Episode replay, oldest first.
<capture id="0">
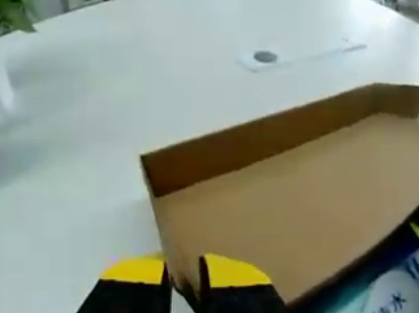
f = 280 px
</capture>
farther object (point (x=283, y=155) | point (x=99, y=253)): Point (x=283, y=155).
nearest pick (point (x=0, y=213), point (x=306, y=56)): Point (x=0, y=213).
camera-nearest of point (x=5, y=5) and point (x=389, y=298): Point (x=389, y=298).
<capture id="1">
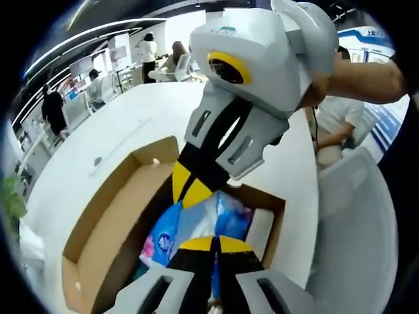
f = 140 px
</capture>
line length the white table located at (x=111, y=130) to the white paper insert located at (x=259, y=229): 0.583 meters.
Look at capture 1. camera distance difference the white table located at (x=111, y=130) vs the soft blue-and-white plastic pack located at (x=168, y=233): 0.289 meters.
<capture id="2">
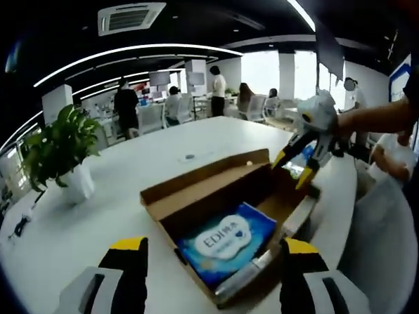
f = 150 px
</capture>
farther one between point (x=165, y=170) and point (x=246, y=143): Point (x=246, y=143).
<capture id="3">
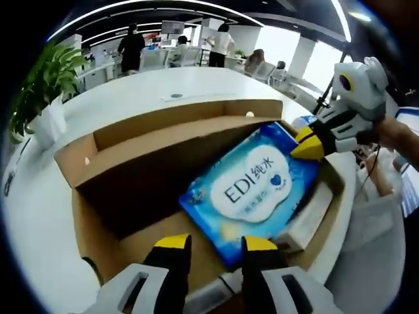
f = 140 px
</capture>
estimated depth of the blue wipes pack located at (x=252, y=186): 0.156 meters.
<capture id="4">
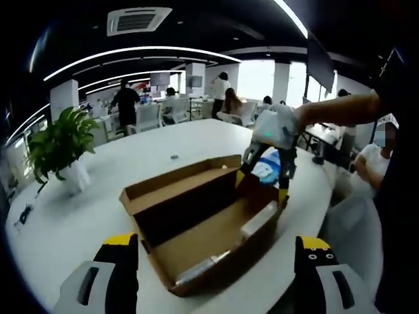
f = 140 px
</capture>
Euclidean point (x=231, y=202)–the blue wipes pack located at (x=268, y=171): 0.189 meters.
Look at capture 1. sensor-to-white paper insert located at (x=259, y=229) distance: 0.159 meters.
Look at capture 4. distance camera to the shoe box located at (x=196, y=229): 0.291 meters.
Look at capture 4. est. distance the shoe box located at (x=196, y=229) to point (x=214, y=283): 0.136 meters.
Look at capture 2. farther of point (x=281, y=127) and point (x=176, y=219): Point (x=281, y=127).
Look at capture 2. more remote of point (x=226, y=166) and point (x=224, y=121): Point (x=224, y=121).
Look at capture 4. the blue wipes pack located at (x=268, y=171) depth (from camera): 0.463 meters.
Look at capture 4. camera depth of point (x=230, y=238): 0.267 meters.
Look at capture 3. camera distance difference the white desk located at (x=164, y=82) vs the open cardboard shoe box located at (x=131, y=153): 0.383 meters.
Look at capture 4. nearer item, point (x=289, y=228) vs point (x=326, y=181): Point (x=289, y=228).
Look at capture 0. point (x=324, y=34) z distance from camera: 0.510 meters.
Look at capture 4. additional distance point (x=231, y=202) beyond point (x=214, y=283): 0.196 meters.
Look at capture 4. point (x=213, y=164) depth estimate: 0.480 meters.
